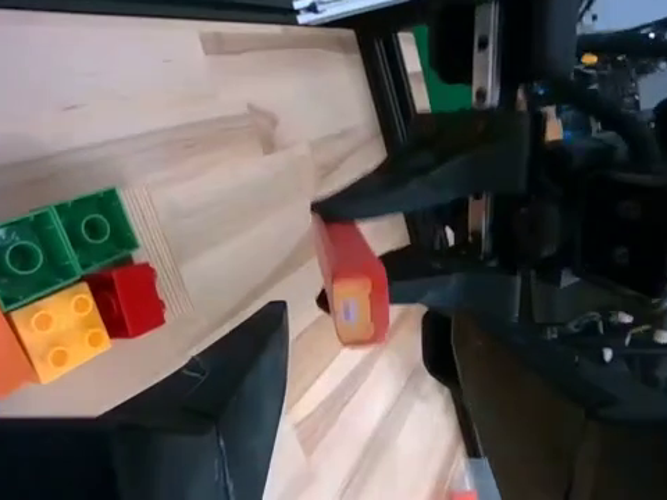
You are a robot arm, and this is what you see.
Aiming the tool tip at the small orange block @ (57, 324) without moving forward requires 126 mm left and 39 mm down.
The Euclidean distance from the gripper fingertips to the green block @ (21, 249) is 152 mm.
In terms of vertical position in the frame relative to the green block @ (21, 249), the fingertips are further down.
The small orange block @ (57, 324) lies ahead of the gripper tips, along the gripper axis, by 64 mm.
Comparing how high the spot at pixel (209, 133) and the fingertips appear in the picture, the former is higher.
